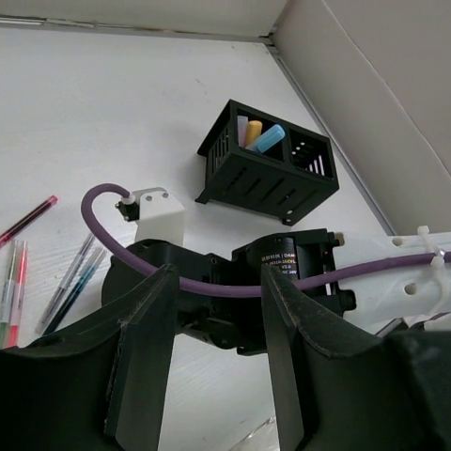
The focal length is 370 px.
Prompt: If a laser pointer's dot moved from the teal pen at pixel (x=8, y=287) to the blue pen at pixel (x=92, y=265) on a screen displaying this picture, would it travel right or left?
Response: right

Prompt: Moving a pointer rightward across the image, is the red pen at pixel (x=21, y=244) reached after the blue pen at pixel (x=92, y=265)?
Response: no

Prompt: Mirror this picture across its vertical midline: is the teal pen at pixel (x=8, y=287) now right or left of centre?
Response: right

